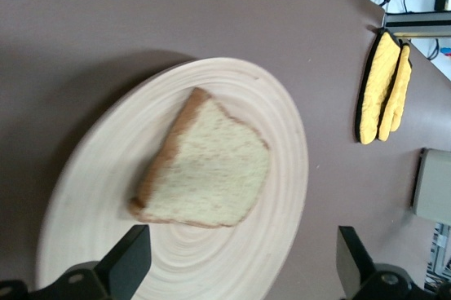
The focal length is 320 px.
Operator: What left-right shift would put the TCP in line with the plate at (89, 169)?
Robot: 10.4 centimeters to the left
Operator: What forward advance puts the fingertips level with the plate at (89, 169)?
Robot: 4.4 centimeters
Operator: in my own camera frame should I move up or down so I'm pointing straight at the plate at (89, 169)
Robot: up
